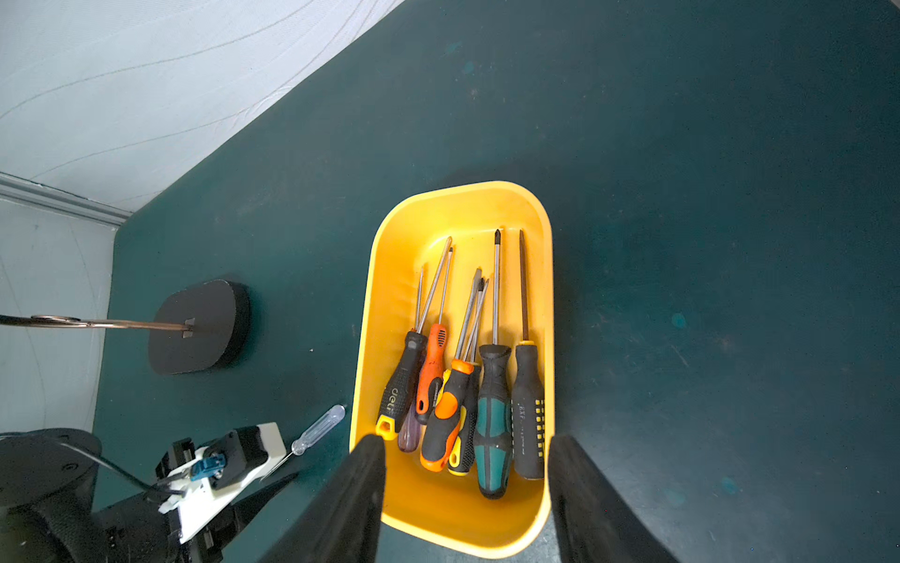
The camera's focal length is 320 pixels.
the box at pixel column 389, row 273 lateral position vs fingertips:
Left by 69 mm
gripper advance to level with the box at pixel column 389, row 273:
223 mm
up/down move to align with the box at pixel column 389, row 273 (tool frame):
Down by 50 mm
